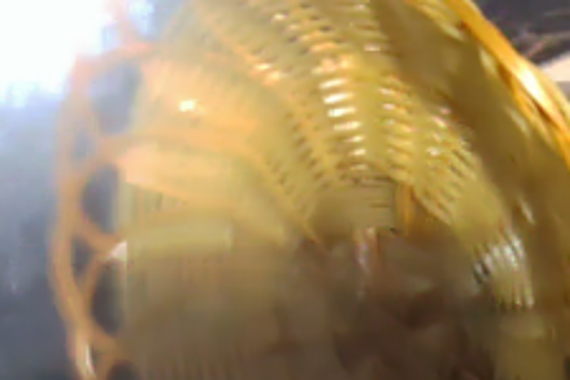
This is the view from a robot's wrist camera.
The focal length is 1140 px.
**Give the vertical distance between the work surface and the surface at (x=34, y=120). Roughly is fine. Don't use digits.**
zero centimetres

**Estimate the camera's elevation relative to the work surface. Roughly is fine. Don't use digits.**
forty-nine centimetres

